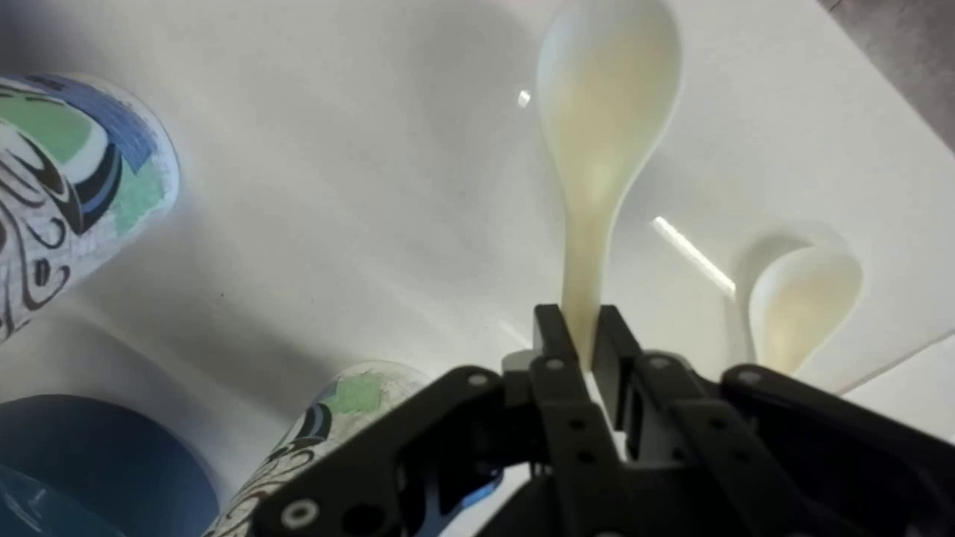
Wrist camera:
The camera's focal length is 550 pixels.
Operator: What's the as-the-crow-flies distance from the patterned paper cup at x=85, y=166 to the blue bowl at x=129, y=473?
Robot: 13.6 cm
